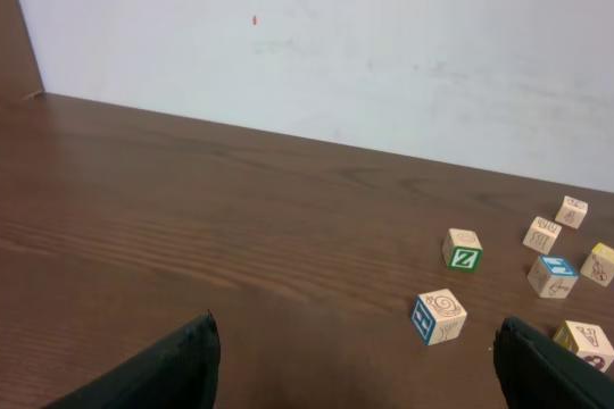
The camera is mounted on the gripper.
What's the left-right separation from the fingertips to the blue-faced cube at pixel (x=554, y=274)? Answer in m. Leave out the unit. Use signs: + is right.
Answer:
+0.186
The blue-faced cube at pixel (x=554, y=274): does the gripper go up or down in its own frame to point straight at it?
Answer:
down
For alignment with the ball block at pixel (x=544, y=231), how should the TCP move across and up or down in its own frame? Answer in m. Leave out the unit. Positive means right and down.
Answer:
+0.212, +0.140
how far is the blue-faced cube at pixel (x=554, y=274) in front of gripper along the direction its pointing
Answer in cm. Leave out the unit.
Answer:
21.5
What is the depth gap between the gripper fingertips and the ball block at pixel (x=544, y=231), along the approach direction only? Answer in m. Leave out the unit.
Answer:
0.294
